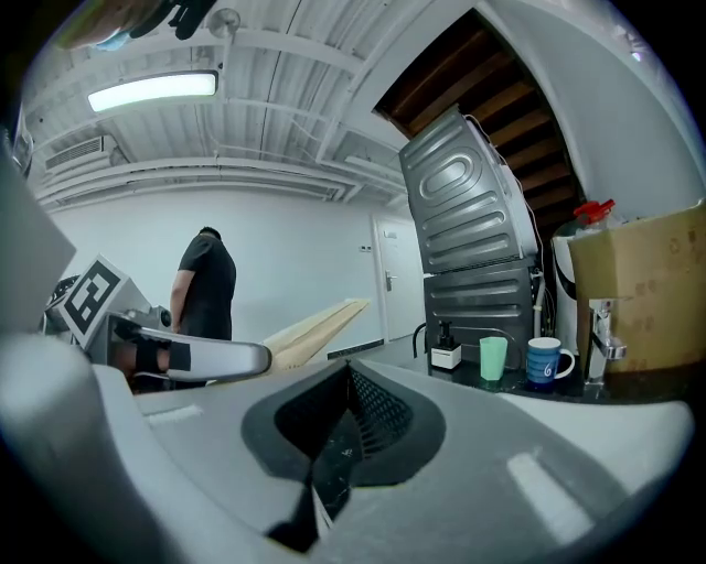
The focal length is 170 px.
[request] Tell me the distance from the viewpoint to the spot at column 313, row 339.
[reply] Depth: 14.9cm.
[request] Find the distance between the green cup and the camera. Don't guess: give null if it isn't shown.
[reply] About 28.6cm from the camera.
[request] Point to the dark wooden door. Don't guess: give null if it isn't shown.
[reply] null
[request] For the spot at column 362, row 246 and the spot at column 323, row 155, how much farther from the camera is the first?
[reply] Roughly 94.1cm farther from the camera.
